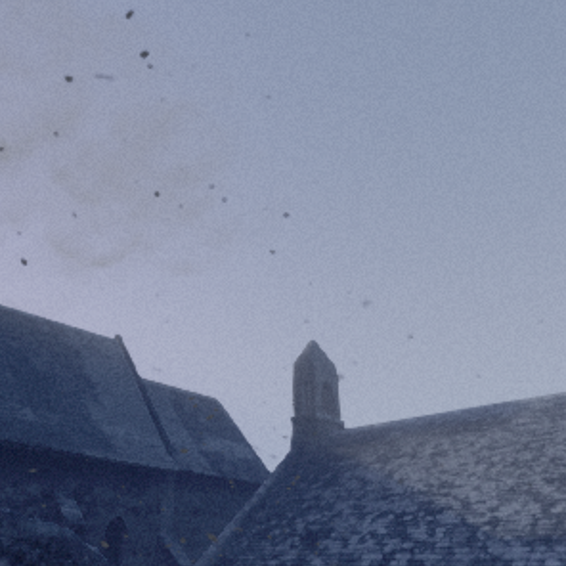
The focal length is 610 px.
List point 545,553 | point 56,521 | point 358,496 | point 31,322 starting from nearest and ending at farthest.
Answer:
point 545,553
point 56,521
point 358,496
point 31,322

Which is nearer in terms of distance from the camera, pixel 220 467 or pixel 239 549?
pixel 239 549

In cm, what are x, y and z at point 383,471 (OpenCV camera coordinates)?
(313, 627, 2049)

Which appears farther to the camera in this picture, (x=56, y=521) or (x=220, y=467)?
(x=220, y=467)

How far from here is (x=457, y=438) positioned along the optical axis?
20480mm

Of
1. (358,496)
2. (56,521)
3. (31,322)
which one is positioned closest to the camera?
(56,521)

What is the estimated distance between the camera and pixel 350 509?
1924cm

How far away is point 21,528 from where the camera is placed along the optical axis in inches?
505

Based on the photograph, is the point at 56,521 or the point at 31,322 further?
the point at 31,322

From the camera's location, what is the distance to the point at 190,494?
22883mm

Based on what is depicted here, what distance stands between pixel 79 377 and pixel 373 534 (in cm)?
1214

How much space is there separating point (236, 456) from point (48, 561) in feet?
45.5

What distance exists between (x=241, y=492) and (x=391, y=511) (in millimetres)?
8595

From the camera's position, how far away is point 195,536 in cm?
2249

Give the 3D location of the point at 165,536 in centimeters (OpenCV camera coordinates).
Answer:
(-424, 898, 2086)

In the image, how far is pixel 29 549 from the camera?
1280 cm

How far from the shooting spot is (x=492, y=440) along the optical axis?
64.0ft

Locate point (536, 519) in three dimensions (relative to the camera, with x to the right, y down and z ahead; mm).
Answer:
(5922, 5725, 15386)

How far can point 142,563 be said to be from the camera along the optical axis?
19920mm

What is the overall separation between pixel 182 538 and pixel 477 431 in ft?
36.1

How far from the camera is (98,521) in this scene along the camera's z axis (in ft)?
62.8

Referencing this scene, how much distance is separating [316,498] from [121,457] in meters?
6.78

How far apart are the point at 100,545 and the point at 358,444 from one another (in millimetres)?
9891
